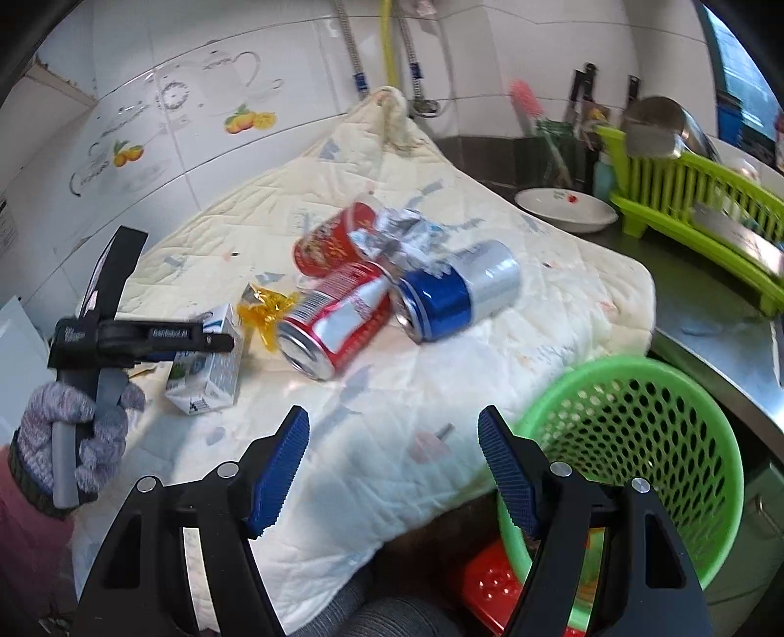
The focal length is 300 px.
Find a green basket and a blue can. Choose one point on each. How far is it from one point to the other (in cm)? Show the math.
Green basket: at (622, 419), depth ≈ 27.4 cm
Blue can: at (436, 302), depth ≈ 23.6 cm
Difference in the image plane ≈ 27.4 cm
Depth difference = 27.4 - 23.6 = 3.8 cm
Distance = sqrt(difference in the image plane^2 + depth difference^2) = sqrt(27.4^2 + 3.8^2) = 27.7 cm
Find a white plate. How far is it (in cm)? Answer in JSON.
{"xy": [578, 213], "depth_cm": 43.3}
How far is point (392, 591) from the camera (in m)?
0.460
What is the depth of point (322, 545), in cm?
16.2
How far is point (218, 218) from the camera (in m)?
0.446
